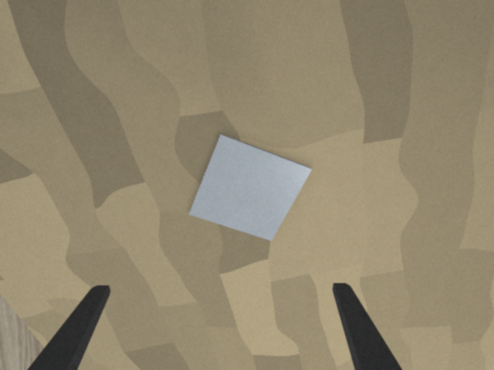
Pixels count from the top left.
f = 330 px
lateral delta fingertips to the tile 0.4 inches right.
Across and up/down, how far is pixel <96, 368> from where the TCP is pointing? 4.7 inches left / 7.3 inches down.
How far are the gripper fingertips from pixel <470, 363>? 11.6 inches.
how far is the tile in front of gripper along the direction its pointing 3.3 inches.
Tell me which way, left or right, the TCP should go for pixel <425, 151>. Right.
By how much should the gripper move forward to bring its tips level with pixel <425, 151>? 3.5 inches.
